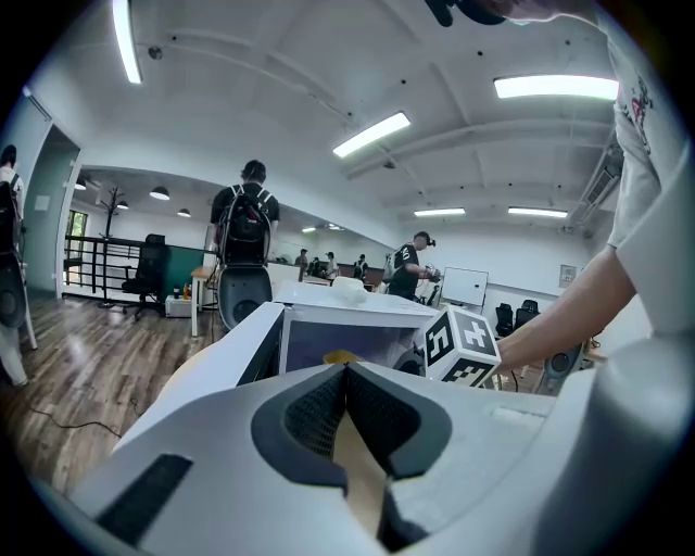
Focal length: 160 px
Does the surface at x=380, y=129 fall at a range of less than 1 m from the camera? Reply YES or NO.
NO
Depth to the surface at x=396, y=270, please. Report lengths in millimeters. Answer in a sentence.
The range from the camera to the surface at x=396, y=270 is 2058 mm.
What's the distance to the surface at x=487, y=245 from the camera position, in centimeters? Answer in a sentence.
The distance from the camera to the surface at x=487, y=245 is 379.3 cm.
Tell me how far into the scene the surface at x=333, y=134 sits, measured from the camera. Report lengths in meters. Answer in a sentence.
The distance between the lens and the surface at x=333, y=134 is 2.551 m.
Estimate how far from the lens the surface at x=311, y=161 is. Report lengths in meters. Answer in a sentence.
Looking through the camera, the surface at x=311, y=161 is about 3.131 m away.
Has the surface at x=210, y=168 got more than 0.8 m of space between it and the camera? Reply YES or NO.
YES
